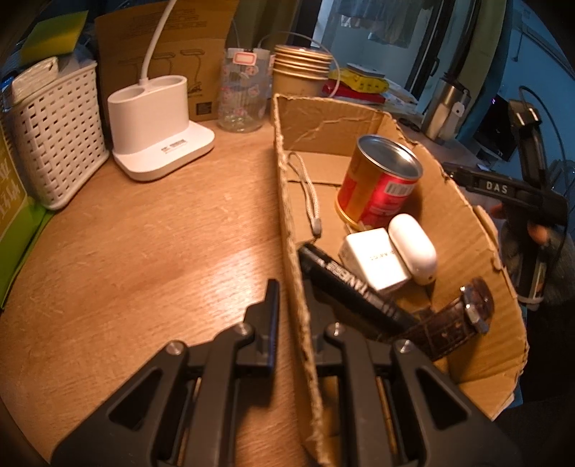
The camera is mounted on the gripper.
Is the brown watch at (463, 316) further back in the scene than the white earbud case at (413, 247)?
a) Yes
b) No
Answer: b) No
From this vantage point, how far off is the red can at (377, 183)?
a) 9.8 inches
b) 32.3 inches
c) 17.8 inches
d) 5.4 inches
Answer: d) 5.4 inches
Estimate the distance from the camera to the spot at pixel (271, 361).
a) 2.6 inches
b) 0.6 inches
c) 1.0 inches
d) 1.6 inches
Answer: a) 2.6 inches
